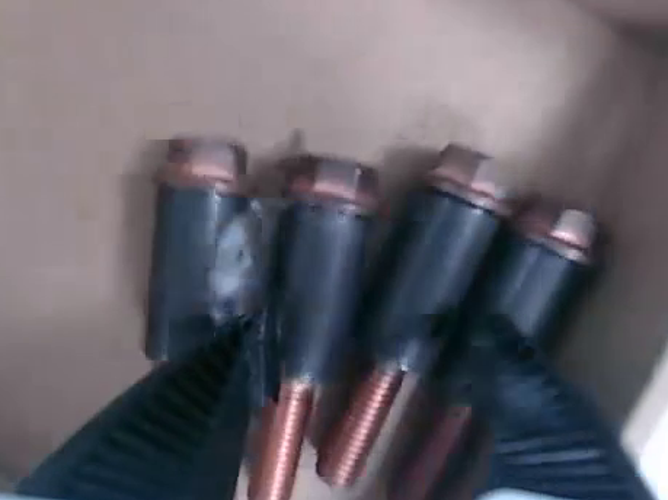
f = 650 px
1. The point at <153, 385> from the point at <299, 292>, distance? Measure in millimeters.
~35 mm
2. Distance of the point at <153, 385> from the lens? Measure in millimeters.
~101 mm
3. Which would the camera see as farther away: the point at <181, 135> or the point at <578, 477>?
the point at <181, 135>
4. does the point at <114, 122> sit closer to the lens than the point at <162, 435> does
(yes/no)
no
5. Along the viewing direction, how far away is the point at <300, 227>? Measure in millimeters.
~126 mm
